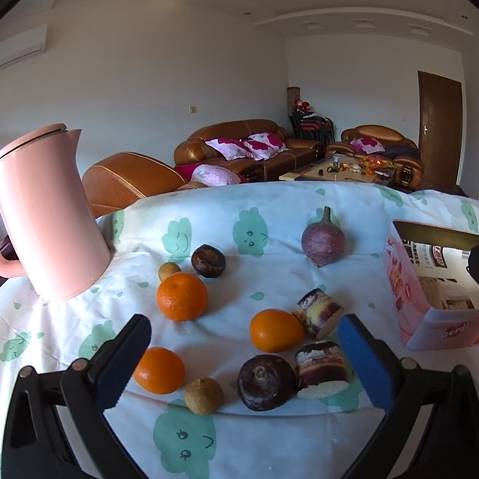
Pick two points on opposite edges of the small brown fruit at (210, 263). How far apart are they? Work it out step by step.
Physical size ≈ 3.7 cm
Edge pixels: (196, 249), (220, 273)
Size in the image = √((220 - 196)² + (273 - 249)²) = 34 px
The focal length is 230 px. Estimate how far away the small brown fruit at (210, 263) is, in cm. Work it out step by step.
Depth = focal length × physical size / size in the image = 230 × 3.7 / 34 = 25.0 cm
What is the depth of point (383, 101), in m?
2.768
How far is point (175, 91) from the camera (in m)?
2.061
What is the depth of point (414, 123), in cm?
262.2
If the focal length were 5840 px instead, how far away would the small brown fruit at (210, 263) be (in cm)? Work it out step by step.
Depth = focal length × physical size / size in the image = 5840 × 3.7 / 34 = 635.5 cm
